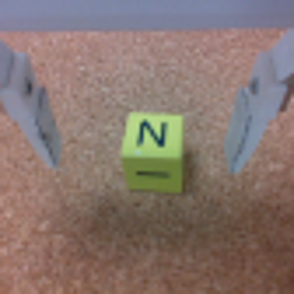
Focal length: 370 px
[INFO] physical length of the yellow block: 48 mm.
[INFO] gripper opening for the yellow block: 32 mm.
